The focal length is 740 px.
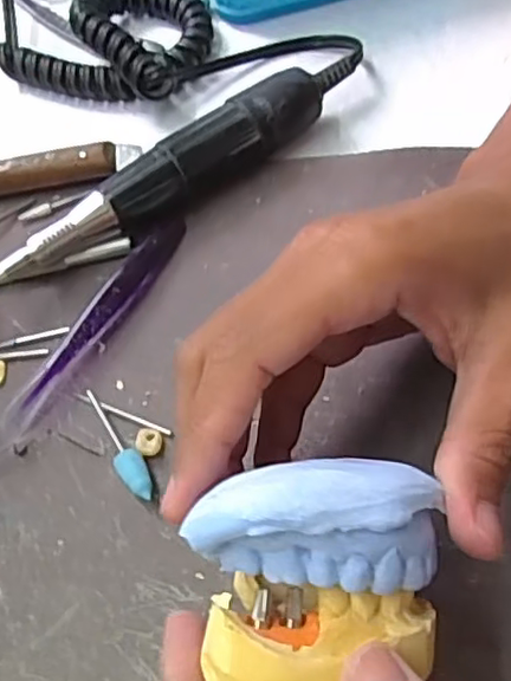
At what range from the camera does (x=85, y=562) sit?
24.7cm

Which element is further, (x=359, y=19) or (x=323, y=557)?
(x=359, y=19)

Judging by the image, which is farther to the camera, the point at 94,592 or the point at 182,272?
the point at 182,272

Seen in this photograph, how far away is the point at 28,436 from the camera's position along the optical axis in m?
0.272

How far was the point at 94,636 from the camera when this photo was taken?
232mm

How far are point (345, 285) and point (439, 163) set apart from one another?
0.154 metres

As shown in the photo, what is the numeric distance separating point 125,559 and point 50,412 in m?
0.066

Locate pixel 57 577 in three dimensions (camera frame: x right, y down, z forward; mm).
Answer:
(-67, 80, 245)

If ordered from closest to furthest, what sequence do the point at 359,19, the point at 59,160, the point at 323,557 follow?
the point at 323,557 < the point at 59,160 < the point at 359,19

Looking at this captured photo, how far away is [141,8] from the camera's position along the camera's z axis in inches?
15.34

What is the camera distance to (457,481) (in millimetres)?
180

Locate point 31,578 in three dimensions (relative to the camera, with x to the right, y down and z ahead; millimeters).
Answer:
(-76, 81, 246)

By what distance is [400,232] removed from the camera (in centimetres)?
19.3

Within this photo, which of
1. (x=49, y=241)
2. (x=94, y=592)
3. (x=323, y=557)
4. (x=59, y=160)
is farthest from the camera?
(x=59, y=160)

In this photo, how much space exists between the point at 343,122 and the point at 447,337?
0.175m

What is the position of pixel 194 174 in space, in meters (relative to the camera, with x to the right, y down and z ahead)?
(-0.025, -0.068, 0.309)

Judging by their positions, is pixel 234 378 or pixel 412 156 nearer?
pixel 234 378

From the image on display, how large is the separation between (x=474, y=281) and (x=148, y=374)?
5.22 inches

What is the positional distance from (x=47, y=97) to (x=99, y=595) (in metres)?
0.247

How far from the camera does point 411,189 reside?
31.7 cm

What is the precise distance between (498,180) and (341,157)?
108 millimetres

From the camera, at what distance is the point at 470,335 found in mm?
200

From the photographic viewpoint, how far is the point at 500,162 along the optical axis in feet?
0.812
